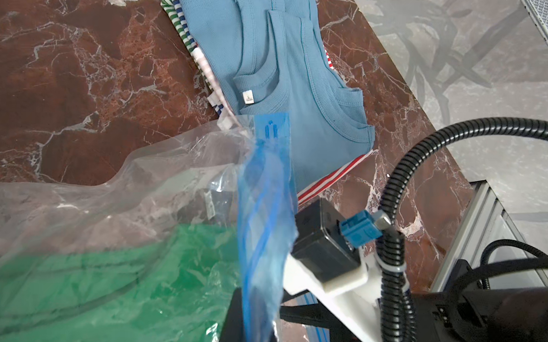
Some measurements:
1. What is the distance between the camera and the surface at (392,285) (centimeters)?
13.7 centimeters
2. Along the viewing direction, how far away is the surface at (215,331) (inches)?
9.9 inches
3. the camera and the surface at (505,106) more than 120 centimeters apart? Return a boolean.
false
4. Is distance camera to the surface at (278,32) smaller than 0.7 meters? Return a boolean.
true
